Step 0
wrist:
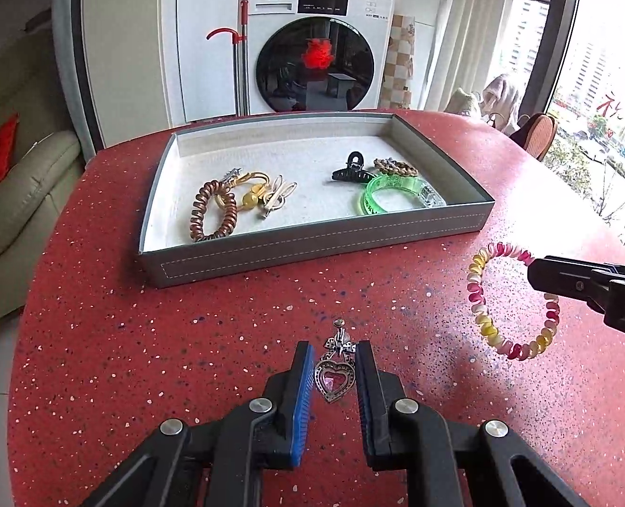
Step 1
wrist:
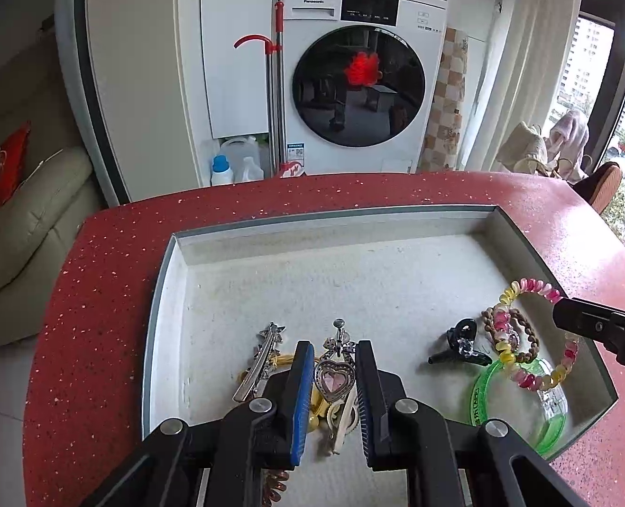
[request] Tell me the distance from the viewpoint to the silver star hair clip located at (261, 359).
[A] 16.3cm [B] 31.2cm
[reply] [A] 16.3cm
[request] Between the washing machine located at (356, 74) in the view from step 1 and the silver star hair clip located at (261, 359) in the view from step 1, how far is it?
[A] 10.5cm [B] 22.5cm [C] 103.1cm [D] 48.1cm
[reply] [C] 103.1cm
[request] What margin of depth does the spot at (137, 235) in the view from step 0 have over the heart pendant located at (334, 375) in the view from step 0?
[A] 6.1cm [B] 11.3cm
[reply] [B] 11.3cm
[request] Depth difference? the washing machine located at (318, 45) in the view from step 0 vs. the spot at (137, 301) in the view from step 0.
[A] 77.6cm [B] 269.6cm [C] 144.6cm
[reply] [A] 77.6cm
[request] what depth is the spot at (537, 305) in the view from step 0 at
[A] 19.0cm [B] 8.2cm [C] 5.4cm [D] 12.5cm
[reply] [A] 19.0cm
